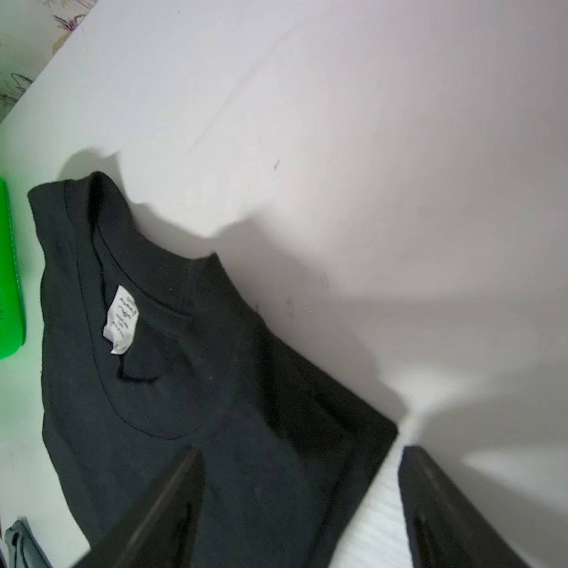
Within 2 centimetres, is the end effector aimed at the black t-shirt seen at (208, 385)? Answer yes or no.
No.
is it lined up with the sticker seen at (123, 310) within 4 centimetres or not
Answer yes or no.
No.
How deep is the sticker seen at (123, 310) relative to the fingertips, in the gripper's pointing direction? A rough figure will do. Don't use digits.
Nine centimetres.
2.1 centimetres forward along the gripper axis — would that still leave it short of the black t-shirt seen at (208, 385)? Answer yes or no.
Yes.
